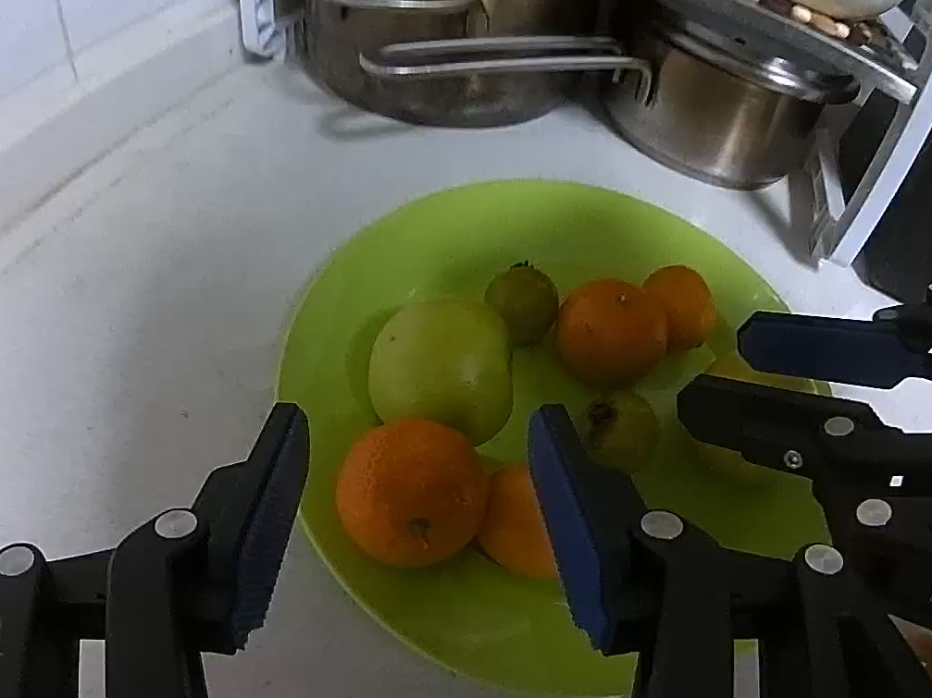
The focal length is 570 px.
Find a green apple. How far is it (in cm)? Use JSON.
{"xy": [440, 372], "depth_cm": 16.4}
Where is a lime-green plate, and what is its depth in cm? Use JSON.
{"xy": [657, 228], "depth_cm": 25.6}
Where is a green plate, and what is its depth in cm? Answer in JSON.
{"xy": [611, 219], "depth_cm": 26.1}
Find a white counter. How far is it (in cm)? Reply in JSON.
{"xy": [9, 293], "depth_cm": 22.6}
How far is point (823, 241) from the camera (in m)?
0.267
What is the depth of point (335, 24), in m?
0.299
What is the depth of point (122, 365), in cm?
20.8
